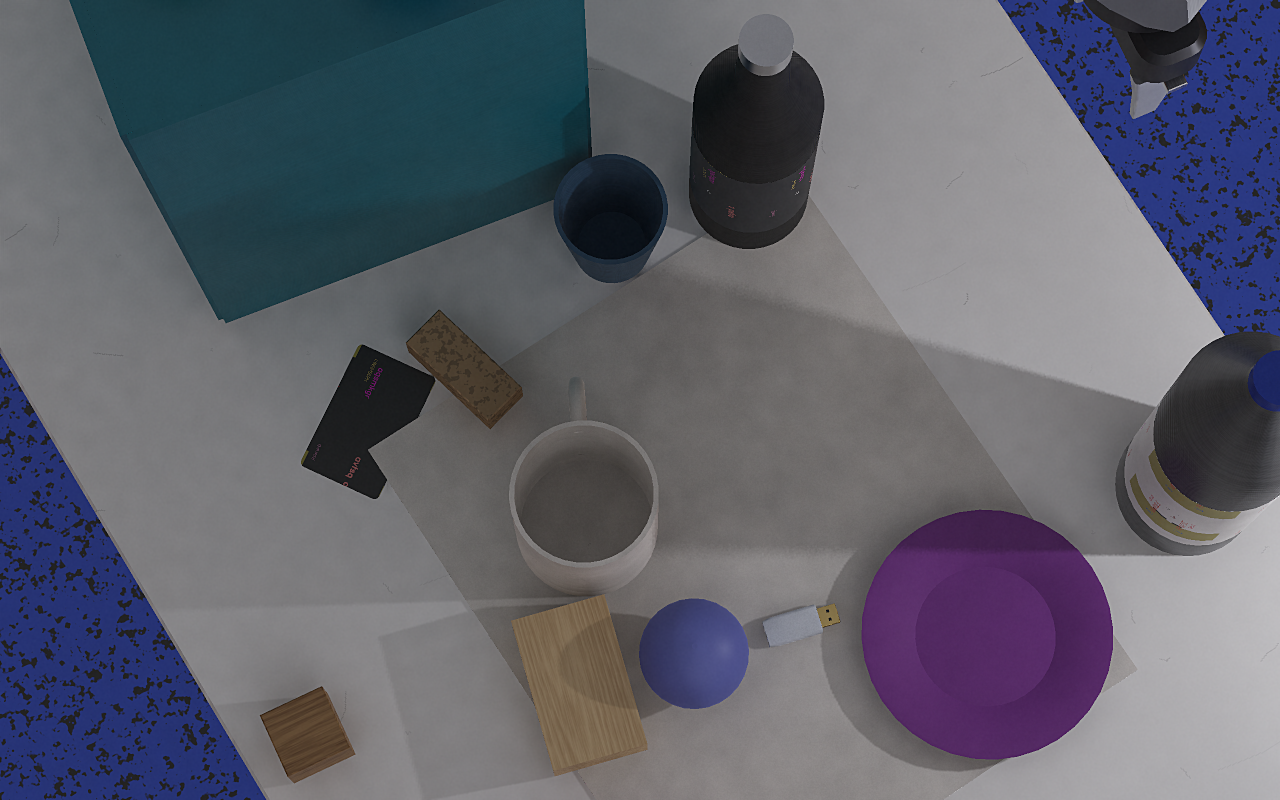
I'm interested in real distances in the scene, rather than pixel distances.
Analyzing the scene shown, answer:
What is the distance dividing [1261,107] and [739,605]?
41.78 inches

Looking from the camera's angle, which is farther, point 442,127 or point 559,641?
point 559,641

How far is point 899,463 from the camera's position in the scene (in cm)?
204.0

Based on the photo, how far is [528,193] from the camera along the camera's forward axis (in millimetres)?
2042

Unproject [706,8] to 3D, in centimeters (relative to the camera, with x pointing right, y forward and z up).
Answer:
(4.3, 210.5, 25.2)

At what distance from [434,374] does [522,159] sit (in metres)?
0.160

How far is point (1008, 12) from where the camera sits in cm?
290.2

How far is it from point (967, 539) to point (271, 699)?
439 millimetres

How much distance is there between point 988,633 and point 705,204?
0.316 metres

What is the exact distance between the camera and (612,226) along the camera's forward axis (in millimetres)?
2070

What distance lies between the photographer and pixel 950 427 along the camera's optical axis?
2.045 m

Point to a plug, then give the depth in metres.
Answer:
(799, 624), 2.011 metres

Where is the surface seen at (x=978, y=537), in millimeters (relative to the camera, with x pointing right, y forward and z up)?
(209, 2019, -85)

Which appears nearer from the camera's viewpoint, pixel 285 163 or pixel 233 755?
pixel 285 163

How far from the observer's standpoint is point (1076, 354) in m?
2.056

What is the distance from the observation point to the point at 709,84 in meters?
1.877

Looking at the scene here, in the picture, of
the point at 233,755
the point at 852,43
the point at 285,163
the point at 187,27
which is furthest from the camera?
the point at 233,755

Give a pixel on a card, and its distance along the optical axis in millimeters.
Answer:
(365, 419), 2047 millimeters

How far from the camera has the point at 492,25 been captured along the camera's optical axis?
171.6cm
